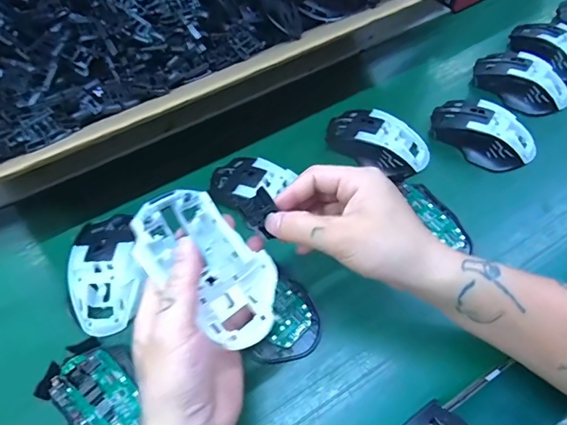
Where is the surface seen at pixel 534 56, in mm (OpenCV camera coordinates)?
(301, -187, 474)

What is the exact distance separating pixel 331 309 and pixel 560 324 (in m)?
0.176

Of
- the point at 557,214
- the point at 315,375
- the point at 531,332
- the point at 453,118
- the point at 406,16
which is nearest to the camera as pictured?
the point at 531,332

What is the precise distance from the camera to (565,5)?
0.548 meters

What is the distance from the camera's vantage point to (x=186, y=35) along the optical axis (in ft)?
1.394

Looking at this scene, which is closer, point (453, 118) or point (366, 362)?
point (366, 362)

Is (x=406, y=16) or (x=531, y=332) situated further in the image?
(x=406, y=16)

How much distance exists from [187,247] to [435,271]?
160 millimetres

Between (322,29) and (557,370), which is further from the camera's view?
(322,29)

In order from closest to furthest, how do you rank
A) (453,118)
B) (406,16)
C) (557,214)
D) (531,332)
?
(531,332)
(557,214)
(453,118)
(406,16)

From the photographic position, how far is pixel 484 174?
1.409 ft

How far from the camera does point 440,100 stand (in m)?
0.522

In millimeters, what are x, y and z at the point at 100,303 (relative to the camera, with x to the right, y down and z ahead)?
(-164, 82, 377)

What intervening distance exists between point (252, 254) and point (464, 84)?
1.282 ft

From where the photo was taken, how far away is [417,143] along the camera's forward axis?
44.6 centimetres

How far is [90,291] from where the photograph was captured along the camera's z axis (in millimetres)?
375

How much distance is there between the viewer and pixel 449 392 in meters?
0.322

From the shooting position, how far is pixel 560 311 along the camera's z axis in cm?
26.1

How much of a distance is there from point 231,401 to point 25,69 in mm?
335

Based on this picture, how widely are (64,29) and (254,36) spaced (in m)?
0.182

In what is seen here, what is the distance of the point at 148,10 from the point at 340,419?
1.395ft

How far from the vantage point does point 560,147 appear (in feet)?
1.501

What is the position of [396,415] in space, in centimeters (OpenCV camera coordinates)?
(9.0, 16.1, 31.8)
